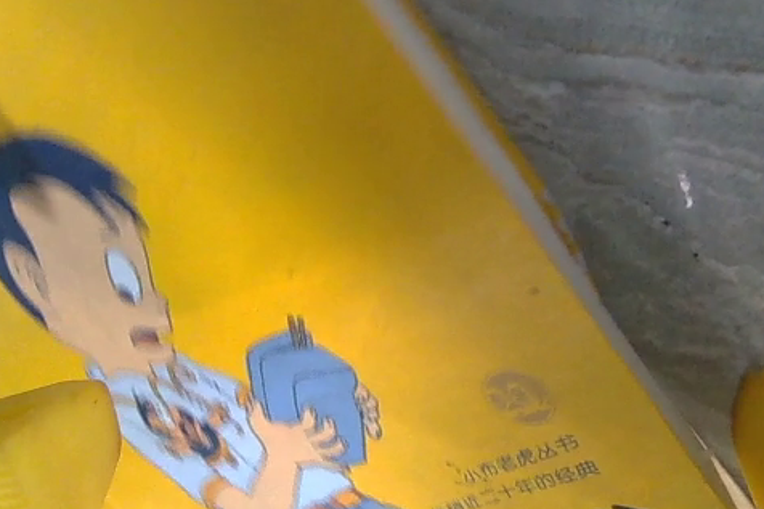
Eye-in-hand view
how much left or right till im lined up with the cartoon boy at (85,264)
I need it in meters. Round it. Left by 0.06 m
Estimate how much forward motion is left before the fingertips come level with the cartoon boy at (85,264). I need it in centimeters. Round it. 2 cm
